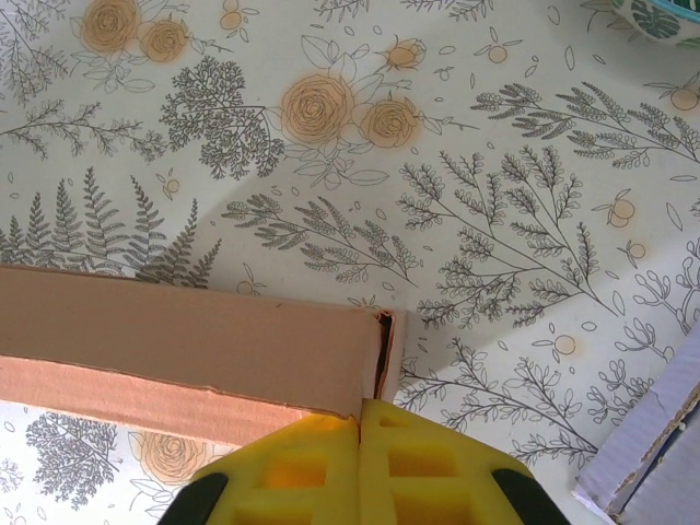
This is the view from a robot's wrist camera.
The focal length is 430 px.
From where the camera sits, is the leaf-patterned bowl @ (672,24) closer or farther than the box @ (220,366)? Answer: farther
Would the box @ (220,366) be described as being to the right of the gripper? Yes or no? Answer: no
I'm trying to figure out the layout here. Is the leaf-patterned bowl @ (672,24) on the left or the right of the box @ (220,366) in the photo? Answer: right
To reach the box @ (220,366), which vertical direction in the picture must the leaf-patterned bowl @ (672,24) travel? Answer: down
